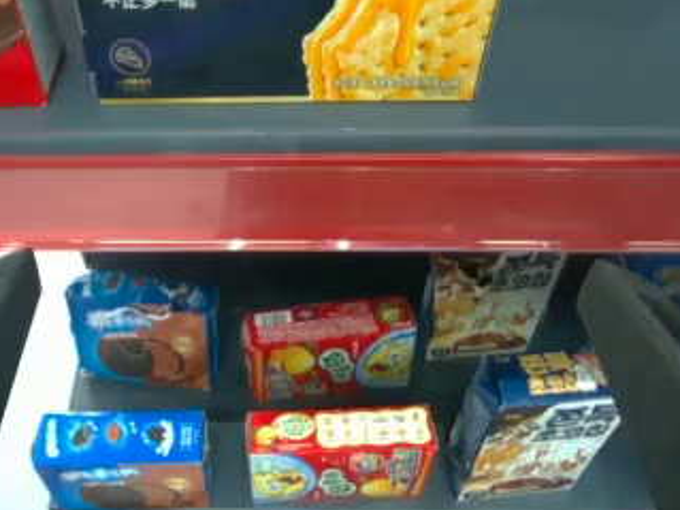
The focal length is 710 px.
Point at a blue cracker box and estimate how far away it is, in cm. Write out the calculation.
Position in the image: (118, 459)
Endpoints: (33, 462), (203, 459)
Apparent size = √((203 − 33)² + (462 − 459)²) = 170 px
Physical size ≈ 13.9 cm
Depth = focal length × physical size / apparent size = 710 × 13.9 / 170 = 58.1 cm
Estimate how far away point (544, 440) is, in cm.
54.0
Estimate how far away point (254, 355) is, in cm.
60.9
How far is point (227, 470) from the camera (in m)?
0.63
